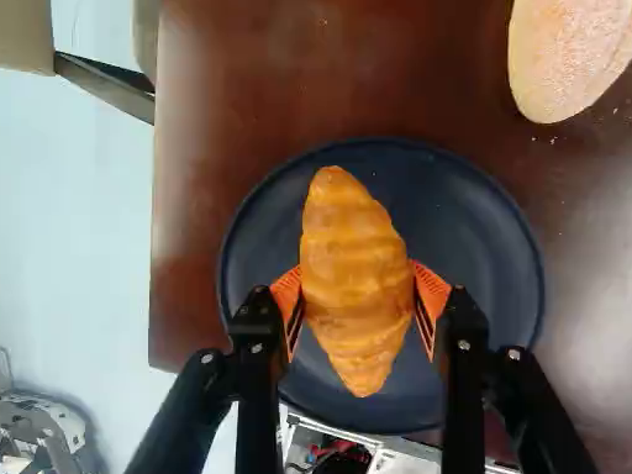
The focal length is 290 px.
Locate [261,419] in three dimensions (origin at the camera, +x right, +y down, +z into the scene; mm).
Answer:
(-17, 60, 103)

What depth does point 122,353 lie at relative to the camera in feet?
4.629

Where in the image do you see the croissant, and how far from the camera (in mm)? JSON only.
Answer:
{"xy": [357, 277], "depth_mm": 153}

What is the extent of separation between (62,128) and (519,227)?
1453 mm

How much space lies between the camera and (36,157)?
1.213 m

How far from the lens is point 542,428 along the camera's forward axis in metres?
0.085

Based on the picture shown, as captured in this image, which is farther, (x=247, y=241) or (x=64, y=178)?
(x=64, y=178)

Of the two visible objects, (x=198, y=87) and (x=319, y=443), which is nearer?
(x=198, y=87)

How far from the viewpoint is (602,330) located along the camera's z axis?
0.207 m

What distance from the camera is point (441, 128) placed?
196mm

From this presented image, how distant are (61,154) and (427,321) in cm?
145.6

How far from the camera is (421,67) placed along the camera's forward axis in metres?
0.188

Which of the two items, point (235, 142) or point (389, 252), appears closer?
point (389, 252)

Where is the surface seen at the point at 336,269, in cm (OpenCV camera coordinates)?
(1.1, 1.7, 15.5)

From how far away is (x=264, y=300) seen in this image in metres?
0.148

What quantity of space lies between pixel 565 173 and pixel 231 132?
0.248m

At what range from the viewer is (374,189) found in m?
0.214

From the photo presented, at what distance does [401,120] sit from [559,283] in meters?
0.176
